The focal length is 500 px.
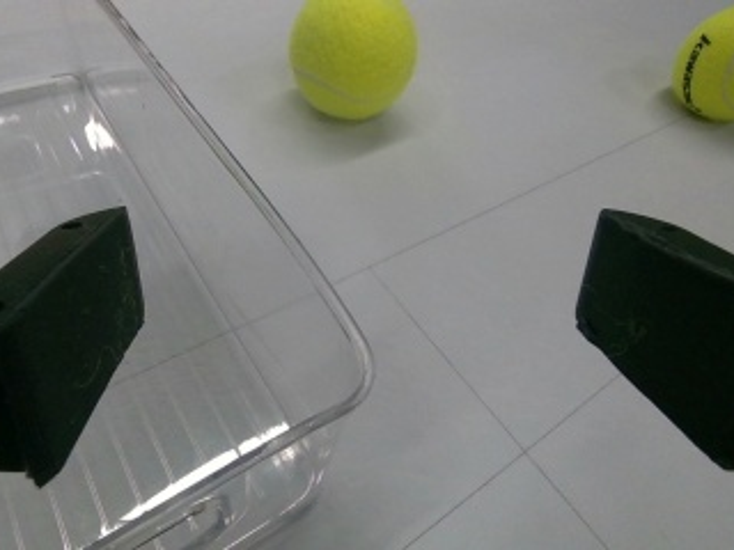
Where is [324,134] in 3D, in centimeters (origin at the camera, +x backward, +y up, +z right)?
(-26.4, 7.5, -2.3)

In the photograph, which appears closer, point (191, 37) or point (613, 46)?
point (191, 37)

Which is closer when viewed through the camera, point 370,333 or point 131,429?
point 131,429

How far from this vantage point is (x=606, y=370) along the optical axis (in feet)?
0.669

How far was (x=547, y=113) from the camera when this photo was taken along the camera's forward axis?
1.031 ft

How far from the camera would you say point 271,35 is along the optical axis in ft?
1.052

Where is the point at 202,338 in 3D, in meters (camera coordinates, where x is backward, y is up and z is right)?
(-0.178, -0.023, -0.060)

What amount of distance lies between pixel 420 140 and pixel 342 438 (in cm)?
17.2

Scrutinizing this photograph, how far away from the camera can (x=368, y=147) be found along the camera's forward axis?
0.864 feet

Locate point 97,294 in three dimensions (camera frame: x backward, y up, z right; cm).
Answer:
(-7.8, -0.3, -4.4)

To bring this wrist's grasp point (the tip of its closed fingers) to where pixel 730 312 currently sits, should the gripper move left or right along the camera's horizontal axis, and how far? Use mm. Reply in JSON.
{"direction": "right", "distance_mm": 53}

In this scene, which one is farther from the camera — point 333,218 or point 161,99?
point 333,218

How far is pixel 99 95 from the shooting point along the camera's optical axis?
253 mm

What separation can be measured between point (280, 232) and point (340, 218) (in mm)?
114

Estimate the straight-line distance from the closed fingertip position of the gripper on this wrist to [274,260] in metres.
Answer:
0.032

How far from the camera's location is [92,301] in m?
0.077

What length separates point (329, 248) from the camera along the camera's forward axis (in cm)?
21.5

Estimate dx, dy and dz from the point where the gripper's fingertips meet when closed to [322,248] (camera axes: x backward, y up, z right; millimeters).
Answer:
(-107, 7, -16)

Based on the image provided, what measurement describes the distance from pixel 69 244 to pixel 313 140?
0.196 metres

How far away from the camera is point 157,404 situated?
6.29 inches

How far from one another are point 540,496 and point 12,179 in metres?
0.246

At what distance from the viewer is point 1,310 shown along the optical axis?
0.059 meters

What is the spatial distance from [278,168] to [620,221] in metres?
0.181

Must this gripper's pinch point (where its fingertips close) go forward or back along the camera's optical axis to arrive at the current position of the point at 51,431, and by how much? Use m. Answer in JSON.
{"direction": "back", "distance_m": 0.043}

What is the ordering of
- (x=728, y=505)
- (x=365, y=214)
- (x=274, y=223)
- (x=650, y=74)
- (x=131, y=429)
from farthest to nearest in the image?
(x=650, y=74) > (x=365, y=214) > (x=728, y=505) > (x=131, y=429) > (x=274, y=223)

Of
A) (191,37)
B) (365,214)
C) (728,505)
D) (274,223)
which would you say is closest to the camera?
(274,223)
